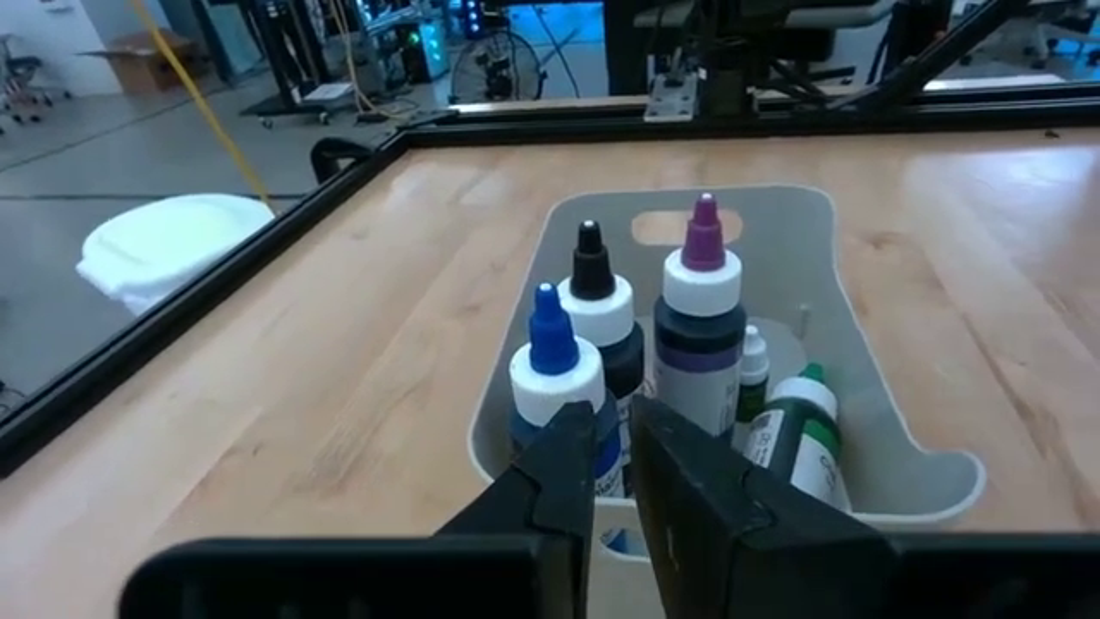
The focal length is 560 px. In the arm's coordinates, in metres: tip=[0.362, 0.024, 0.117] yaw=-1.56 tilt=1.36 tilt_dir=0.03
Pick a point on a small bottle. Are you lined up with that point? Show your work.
Small bottle: pixel (793, 444)
Spot straight below the gripper: below the image
Error right in the image ≈ 0.070 m
Error up in the image ≈ 0.064 m
Image right, in the arm's axes = (cos(yaw), sin(yaw)) = (cos(-1.56), sin(-1.56)) = (0.011, -1.000)
Image up, in the arm's axes = (-sin(yaw), cos(yaw)) = (1.000, 0.011)
Move = error right × image right + error up × image up = 0.070 × (0.011, -1.000) + 0.064 × (1.000, 0.011) = (0.065, -0.069) m
Goal = tip + move = (0.362, 0.024) + (0.065, -0.069) = (0.427, -0.045) m
Length of the move = √(0.065² + (-0.069)²) = 0.095 m
Lined up (within 0.02 m)? 0.095 ≥ 0.02, so no
